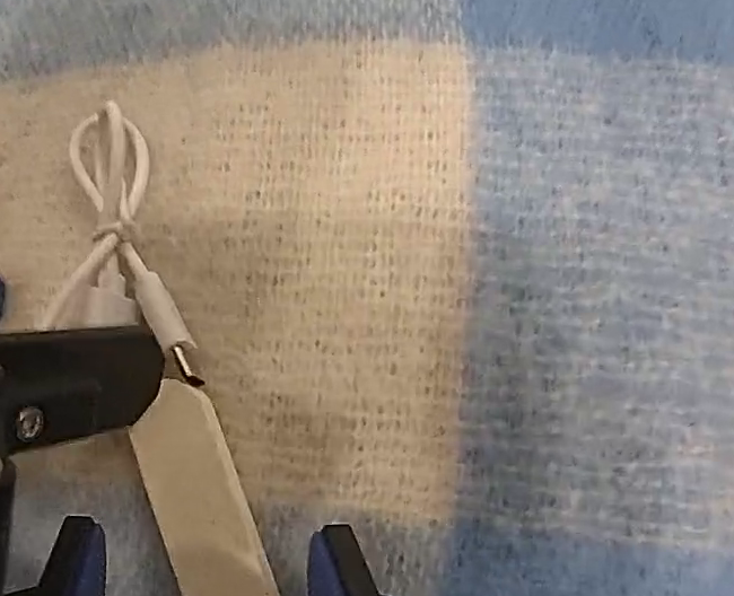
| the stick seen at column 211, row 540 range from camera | 12.1 cm |
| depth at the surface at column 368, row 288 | 13.7 cm |
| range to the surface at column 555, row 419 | 12.7 cm |
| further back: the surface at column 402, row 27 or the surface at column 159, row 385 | the surface at column 402, row 27 |
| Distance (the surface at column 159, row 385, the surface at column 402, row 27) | 9.4 cm |
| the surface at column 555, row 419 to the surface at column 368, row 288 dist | 4.4 cm |
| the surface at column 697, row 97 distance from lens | 13.8 cm |
